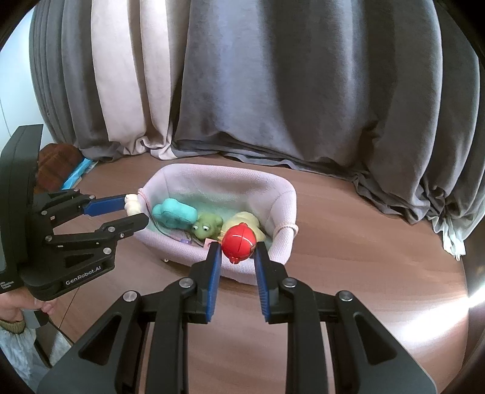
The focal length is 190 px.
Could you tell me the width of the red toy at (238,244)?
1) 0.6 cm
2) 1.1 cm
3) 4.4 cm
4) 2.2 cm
4)
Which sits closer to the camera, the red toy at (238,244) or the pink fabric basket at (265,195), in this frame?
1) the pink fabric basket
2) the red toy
2)
